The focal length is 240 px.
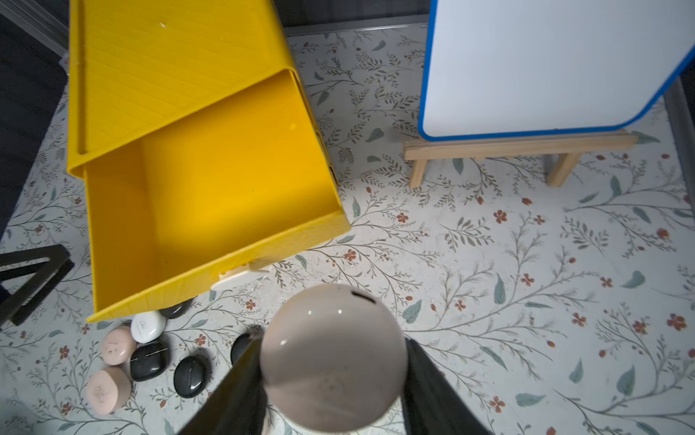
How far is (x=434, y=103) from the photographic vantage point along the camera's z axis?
0.25m

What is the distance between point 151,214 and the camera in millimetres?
236

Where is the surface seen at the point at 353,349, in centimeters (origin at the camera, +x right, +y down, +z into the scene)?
(0.5, 3.9, 7.5)

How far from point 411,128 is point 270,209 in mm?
274

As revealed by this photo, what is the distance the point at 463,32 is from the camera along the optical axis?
20.0 cm

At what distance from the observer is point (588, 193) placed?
0.32 meters

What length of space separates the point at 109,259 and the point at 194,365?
0.22m

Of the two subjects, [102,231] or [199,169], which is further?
[199,169]

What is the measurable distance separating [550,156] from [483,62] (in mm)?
215

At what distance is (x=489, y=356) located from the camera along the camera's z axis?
29.6 cm

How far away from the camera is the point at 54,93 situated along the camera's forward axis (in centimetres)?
56.1

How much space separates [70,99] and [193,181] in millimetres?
107

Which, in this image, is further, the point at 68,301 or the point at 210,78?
the point at 68,301

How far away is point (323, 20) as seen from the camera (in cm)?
47.7

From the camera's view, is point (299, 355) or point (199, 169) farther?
point (199, 169)

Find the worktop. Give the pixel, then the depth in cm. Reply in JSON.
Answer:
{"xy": [526, 301], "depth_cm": 30.3}

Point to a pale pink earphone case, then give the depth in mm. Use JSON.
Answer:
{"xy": [331, 328], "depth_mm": 75}

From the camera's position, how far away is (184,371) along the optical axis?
334mm

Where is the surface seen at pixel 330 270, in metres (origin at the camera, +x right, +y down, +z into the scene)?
(-0.010, 0.078, 0.355)
